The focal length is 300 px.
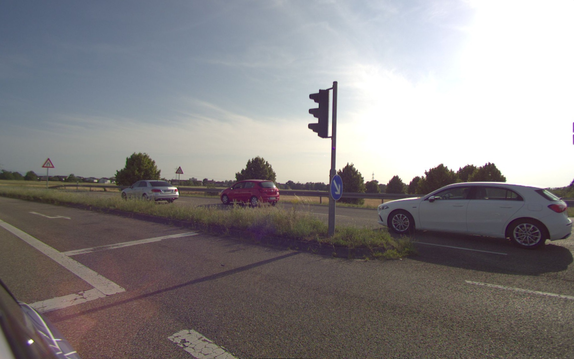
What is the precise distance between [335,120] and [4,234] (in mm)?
9422

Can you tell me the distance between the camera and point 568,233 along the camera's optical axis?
6.04 meters

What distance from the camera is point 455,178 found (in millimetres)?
40592

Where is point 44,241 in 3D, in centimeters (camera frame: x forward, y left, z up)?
(728, 580, -150)

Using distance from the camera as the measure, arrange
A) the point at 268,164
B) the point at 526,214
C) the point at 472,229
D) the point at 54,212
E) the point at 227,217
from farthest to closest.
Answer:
the point at 268,164
the point at 54,212
the point at 227,217
the point at 472,229
the point at 526,214

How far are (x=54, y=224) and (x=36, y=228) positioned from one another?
0.99m

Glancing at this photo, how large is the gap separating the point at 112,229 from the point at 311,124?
6.65m

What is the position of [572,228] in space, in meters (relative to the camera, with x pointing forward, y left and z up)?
(6.04, -5.87, -0.98)

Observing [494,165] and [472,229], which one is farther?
[494,165]

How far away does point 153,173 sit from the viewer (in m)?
41.7

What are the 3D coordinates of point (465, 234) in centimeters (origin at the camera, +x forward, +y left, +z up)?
(747, -459, -137)

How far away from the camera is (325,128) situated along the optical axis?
7.17 m

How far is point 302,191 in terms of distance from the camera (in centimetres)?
1979

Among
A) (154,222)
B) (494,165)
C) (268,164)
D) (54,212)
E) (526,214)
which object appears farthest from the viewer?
(494,165)

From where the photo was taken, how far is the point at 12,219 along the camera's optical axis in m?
11.6

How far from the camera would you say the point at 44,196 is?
20.7 metres

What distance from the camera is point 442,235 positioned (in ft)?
24.9

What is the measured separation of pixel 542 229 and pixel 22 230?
44.2ft

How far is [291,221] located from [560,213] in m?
5.68

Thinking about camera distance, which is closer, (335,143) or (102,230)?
(335,143)

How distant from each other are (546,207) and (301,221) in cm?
524

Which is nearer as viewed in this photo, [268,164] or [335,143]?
[335,143]

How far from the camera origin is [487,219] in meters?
6.91
